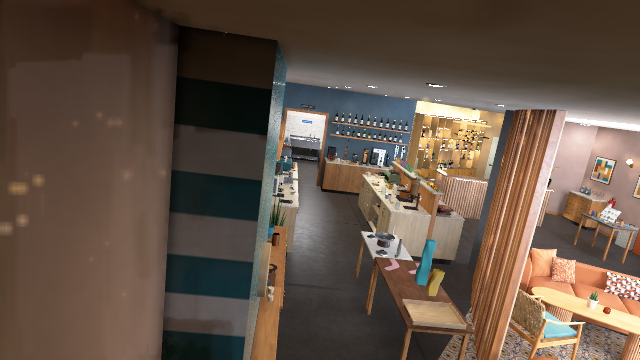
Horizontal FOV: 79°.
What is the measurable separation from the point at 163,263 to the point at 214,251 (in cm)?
17.2

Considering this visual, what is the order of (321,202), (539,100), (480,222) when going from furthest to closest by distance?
(321,202) → (480,222) → (539,100)

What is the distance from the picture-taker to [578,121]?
10193 millimetres

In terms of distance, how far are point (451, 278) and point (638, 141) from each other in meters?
7.51

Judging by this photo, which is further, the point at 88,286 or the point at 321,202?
the point at 321,202

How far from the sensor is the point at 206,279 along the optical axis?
1371 mm

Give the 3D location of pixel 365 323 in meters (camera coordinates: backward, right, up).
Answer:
(-4.910, 0.578, -1.822)

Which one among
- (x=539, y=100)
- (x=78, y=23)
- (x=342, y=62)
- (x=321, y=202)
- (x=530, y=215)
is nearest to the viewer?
(x=78, y=23)

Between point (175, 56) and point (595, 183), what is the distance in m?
13.24

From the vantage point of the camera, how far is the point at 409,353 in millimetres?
4442

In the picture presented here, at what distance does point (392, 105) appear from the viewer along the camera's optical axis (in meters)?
11.25

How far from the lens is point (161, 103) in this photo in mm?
1104

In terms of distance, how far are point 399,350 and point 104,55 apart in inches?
178.42

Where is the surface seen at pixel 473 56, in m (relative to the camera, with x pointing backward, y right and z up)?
(-0.955, 0.379, 0.305)

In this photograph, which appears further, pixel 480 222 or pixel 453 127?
pixel 453 127

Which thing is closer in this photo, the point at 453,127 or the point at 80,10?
the point at 80,10

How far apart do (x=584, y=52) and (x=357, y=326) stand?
15.092 feet

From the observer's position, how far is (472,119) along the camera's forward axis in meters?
13.13

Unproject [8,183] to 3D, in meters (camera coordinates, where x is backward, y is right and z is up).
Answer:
(-0.529, -0.426, -0.005)

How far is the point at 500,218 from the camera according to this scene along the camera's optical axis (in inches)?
191.02

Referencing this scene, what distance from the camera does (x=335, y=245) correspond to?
729.5 cm

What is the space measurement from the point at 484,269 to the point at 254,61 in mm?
5011

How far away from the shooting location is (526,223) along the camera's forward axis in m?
3.67
